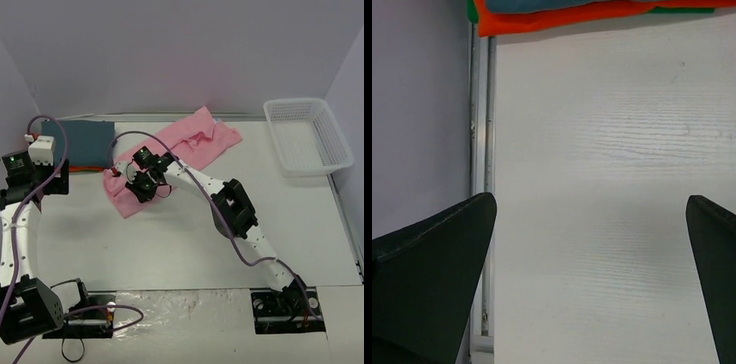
Horizontally, the folded orange t-shirt located at (554, 15) is offset from the gripper to the left.
Looking down the gripper's axis, the fingertips are behind the folded orange t-shirt located at (554, 15) by 0.221 meters.
